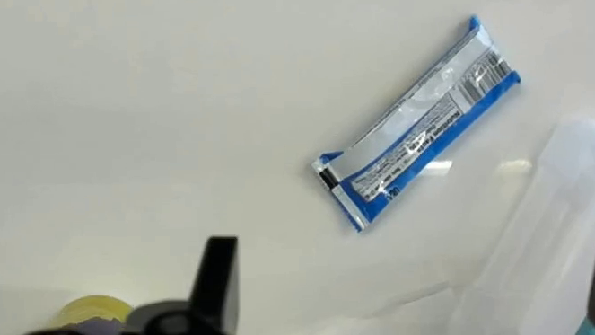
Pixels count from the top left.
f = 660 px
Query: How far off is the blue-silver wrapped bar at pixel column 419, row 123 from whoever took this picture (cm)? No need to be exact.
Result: About 39 cm from the camera.
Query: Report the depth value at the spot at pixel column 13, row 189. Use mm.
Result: About 372 mm.
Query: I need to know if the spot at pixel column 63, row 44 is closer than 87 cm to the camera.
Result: Yes
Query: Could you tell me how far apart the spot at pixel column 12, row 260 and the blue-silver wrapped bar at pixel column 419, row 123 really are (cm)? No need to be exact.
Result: Just about 25 cm.
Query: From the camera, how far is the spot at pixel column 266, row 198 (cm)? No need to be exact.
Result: 39 cm from the camera.
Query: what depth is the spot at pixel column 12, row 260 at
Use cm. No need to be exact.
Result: Depth: 37 cm.
